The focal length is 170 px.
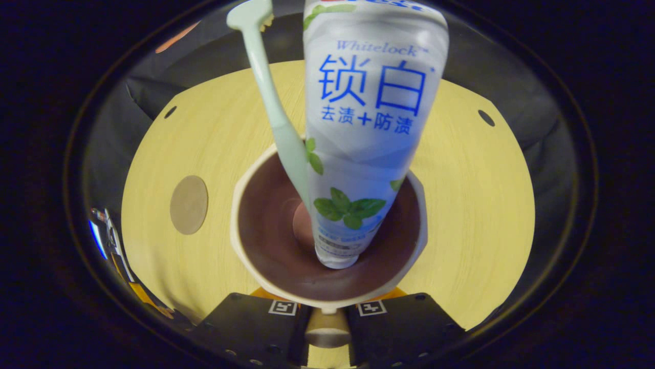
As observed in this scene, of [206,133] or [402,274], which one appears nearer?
[402,274]

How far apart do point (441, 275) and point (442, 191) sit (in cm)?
12.2

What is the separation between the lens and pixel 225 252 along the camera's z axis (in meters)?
0.157

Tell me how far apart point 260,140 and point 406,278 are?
26.1 centimetres

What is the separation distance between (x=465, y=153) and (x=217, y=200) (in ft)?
1.177

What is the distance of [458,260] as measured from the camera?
14.4 cm

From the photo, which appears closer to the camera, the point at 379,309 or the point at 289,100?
the point at 379,309

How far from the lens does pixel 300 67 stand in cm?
24.1

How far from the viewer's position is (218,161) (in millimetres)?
187

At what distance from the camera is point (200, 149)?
0.640ft

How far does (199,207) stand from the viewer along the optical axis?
0.558ft

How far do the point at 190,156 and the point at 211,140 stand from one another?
0.051 metres

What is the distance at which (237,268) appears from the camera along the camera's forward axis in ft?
0.498

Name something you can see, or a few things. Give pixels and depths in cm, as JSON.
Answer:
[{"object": "pale green toothbrush", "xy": [271, 102], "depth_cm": 6.0}, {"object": "cream cup", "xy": [236, 241], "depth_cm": 6.7}, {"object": "white toothpaste tube", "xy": [371, 128], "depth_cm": 3.9}, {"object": "coaster", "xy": [189, 204], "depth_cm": 17.2}]

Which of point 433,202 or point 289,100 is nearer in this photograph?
point 433,202

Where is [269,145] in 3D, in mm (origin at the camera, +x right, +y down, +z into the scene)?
(-75, -62, 190)

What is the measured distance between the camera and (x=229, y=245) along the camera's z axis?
6.26 inches

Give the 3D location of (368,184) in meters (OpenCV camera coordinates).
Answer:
(0.012, -0.002, 0.049)
